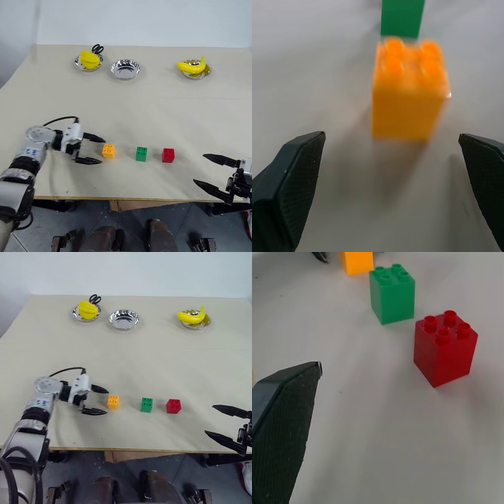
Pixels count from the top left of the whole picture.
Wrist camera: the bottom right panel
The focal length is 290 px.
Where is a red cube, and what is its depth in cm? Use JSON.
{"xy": [445, 347], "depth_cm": 18.1}
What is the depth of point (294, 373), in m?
0.08
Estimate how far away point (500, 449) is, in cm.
16.6
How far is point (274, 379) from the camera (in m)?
0.08
